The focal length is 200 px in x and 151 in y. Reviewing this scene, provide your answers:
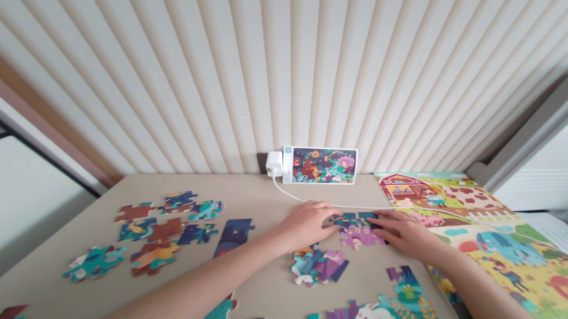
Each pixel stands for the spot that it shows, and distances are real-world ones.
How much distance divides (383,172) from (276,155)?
0.996ft

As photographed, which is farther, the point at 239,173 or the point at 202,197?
the point at 239,173

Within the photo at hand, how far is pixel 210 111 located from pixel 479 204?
2.160ft

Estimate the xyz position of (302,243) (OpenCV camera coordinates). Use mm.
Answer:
(29, 168, 289)

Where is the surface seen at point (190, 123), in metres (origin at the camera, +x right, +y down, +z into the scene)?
(-0.168, -0.089, 0.432)

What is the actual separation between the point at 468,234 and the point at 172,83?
0.654 metres

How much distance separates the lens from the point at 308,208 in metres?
0.337

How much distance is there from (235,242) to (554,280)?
553 mm

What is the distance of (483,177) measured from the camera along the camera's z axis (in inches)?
16.88

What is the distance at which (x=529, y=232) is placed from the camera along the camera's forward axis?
29.8cm

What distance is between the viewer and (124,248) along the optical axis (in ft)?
1.185

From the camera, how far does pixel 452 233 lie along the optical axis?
0.317m

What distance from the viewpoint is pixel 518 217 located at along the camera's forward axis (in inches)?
13.17

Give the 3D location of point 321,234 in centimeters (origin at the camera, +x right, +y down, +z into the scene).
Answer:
(6.2, 16.7, 31.3)

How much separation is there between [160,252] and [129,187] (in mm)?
228

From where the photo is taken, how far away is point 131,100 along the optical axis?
40.7cm

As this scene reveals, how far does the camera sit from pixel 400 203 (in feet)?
1.307

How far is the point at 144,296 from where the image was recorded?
24.3 centimetres

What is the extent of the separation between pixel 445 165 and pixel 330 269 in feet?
1.617
